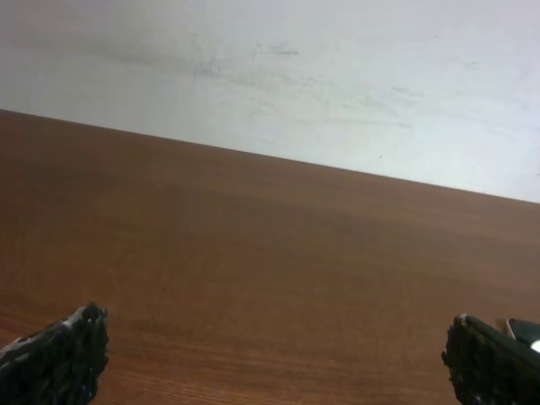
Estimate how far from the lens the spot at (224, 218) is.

44 cm, roughly.

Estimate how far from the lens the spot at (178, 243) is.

39 cm, roughly.

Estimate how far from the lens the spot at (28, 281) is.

32 cm, roughly.

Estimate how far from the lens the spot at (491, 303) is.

37 cm, roughly.

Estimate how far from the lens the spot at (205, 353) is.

28 cm, roughly.

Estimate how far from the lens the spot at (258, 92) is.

58 cm, roughly.

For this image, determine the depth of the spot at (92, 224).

It's 40 cm away.

